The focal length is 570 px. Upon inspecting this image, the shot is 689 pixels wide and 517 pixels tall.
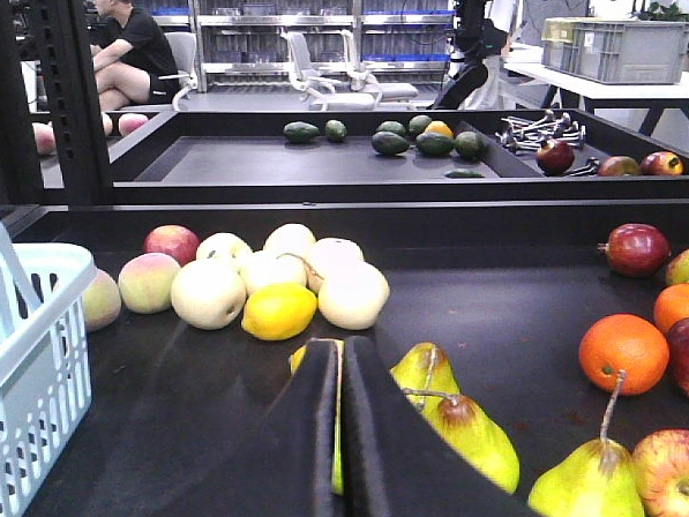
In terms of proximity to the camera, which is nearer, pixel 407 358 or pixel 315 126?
pixel 407 358

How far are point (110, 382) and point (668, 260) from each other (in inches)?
31.15

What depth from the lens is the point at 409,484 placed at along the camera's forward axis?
69 mm

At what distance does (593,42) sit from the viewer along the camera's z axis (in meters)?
2.226

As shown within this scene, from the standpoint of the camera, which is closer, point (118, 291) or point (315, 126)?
point (118, 291)

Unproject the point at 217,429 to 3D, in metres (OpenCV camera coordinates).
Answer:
(-0.116, 0.157, 0.527)

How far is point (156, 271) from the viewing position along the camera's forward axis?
27.68 inches

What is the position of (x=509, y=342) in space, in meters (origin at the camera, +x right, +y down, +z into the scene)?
(0.189, 0.096, 0.663)

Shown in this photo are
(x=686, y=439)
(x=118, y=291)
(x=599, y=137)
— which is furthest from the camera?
(x=599, y=137)

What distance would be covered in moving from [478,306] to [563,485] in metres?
0.363

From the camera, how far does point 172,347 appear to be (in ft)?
2.131

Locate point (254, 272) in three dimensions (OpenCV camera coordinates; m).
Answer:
(-0.111, 0.018, 0.697)

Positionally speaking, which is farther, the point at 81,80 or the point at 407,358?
the point at 81,80

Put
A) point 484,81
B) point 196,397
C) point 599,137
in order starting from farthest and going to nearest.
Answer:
point 484,81 → point 599,137 → point 196,397

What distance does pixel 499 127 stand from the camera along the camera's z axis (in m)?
1.646

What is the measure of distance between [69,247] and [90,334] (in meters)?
0.187

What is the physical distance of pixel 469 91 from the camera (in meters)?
2.514

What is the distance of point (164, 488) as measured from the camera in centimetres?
46.3

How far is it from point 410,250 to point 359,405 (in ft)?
2.691

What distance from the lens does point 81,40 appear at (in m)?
0.849

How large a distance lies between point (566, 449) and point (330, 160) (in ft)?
3.268

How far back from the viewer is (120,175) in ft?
3.713

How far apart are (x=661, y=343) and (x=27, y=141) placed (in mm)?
936
